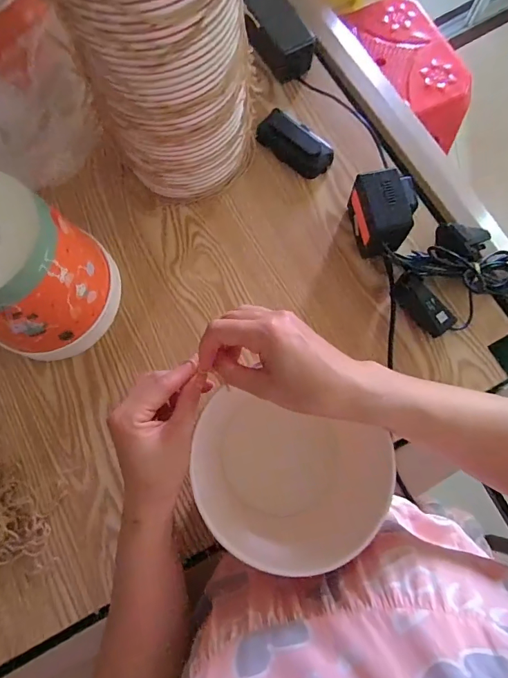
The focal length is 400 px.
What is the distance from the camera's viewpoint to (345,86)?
564 mm

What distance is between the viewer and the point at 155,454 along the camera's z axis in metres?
0.294

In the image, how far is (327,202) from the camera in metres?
0.522

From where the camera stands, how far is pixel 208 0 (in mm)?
307

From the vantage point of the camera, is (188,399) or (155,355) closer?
(188,399)

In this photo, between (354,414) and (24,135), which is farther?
(24,135)

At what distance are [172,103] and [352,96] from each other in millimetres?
306

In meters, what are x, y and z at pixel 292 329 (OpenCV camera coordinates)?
(0.026, -0.008, 0.283)

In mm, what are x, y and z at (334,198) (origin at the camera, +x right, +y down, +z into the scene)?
(104, -185, 522)

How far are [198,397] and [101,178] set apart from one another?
0.372 metres

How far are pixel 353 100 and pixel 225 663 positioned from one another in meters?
0.646

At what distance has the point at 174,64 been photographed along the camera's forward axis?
1.102ft

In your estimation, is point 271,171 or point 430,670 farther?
point 271,171

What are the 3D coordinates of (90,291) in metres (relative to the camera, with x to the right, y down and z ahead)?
(-0.176, -0.052, 0.422)

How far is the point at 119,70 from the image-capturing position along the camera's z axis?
341 mm

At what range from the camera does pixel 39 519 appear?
0.430 m

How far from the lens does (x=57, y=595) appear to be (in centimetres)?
42.0

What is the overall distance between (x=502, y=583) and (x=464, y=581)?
37mm

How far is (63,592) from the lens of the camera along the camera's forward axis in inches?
16.58

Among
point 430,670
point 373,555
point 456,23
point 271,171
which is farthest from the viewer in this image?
point 456,23

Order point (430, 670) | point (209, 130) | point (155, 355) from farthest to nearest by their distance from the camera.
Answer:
point (155, 355) → point (209, 130) → point (430, 670)

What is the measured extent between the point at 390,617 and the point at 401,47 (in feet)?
3.125
